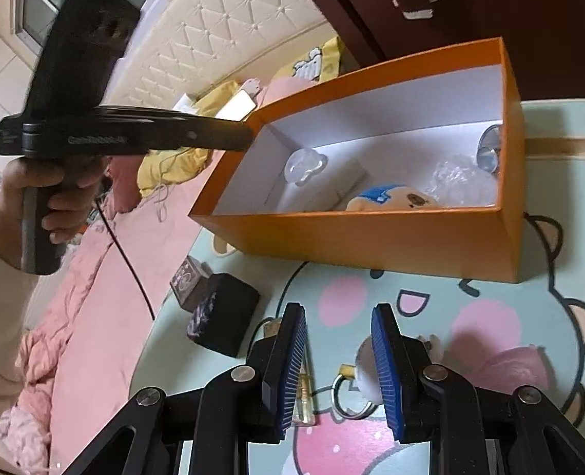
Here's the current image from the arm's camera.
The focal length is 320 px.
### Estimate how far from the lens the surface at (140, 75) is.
approximately 1111 millimetres

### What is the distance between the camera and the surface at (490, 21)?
approximately 449 millimetres

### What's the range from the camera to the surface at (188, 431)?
approximately 69 millimetres

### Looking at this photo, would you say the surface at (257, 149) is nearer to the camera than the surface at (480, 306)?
no

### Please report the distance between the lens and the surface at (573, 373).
approximately 86 millimetres

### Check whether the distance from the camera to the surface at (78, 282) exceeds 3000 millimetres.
no

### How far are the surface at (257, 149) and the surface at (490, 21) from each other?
approximately 587 millimetres

